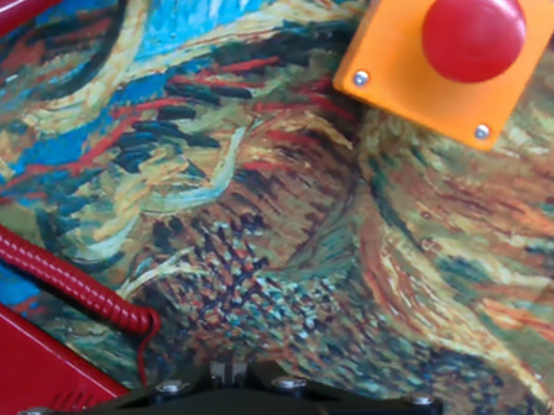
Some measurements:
Please compute the straight-line distance between the spot at pixel [183, 5] and the spot at pixel [138, 380].
a: 98 centimeters
b: 21 centimeters
c: 35 centimeters
d: 59 centimeters
Answer: b
What's the camera depth reading for the spot at pixel [149, 281]?
a: 77 centimeters
b: 36 centimeters
Answer: b
From where this photo was taken, how far away is the spot at pixel [278, 330]?
a: 127 centimeters
b: 37 centimeters
c: 69 centimeters
Answer: b
